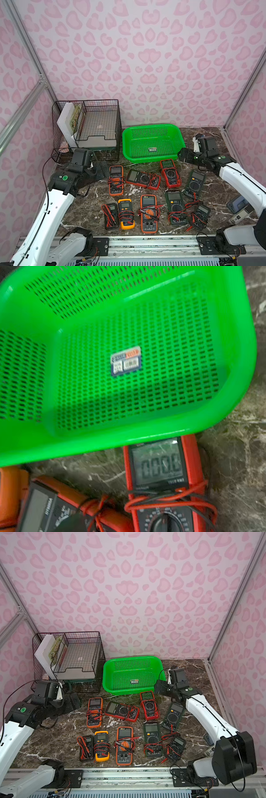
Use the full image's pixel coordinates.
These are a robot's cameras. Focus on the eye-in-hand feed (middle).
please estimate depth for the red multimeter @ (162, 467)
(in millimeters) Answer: I'd say 224 millimeters.
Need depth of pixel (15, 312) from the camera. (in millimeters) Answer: I'd say 401 millimeters.
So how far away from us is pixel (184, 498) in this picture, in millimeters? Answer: I'd estimate 199 millimeters.
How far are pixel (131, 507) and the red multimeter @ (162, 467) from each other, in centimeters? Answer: Around 4.8 centimeters.
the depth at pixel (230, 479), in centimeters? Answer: Approximately 22.9 centimeters.
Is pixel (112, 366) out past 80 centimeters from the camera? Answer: No
